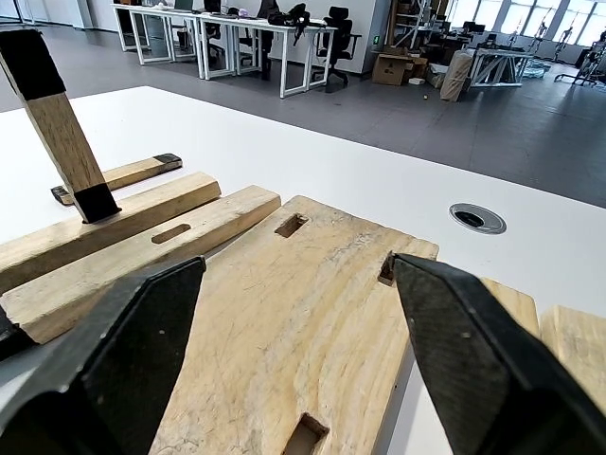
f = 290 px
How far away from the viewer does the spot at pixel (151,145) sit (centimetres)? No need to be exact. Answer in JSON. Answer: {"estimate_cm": 41}
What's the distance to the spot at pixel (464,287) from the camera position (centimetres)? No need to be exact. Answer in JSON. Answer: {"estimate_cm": 7}
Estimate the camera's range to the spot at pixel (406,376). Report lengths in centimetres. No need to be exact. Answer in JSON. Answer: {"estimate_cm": 18}
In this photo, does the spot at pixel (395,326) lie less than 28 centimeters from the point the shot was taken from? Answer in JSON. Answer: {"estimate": true}
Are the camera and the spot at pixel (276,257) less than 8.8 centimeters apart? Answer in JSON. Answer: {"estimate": false}
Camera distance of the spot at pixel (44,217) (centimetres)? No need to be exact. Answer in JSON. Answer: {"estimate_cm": 26}
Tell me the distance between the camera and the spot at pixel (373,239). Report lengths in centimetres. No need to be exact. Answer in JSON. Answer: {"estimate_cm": 24}
